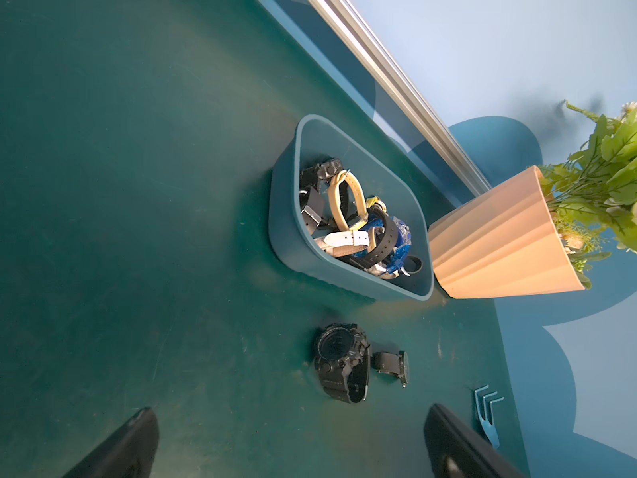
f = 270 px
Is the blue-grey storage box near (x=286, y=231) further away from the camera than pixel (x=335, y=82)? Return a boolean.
false
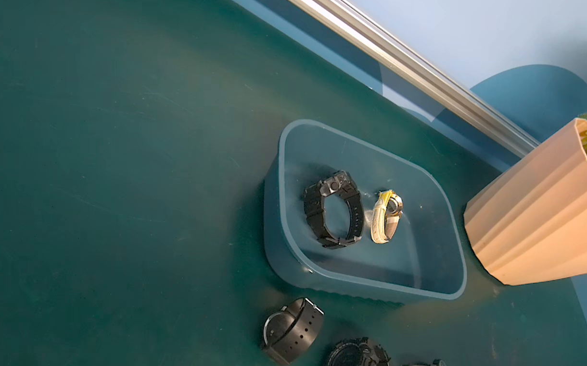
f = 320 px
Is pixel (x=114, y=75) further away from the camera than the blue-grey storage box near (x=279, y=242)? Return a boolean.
true
